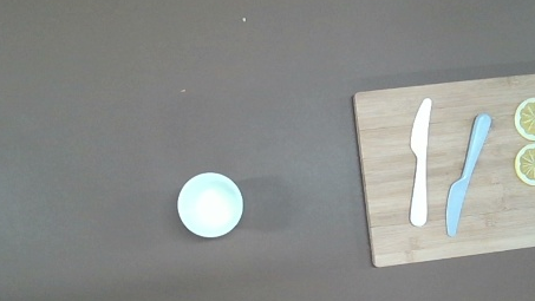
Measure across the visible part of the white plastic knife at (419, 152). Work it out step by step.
True size ≈ 16.7 cm
Opposite edges: (416, 226), (422, 102)
Apparent size = √((422 − 416)² + (226 − 102)²) = 124 px
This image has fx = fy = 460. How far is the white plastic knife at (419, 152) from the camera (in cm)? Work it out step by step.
Depth = focal length × true size / apparent size = 460 × 16.7 / 124 = 62.0 cm
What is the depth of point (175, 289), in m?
0.616
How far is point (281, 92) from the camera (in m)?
0.621
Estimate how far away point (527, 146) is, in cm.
62.6
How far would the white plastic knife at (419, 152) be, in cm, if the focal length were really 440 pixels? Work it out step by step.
Depth = focal length × true size / apparent size = 440 × 16.7 / 124 = 59.3 cm
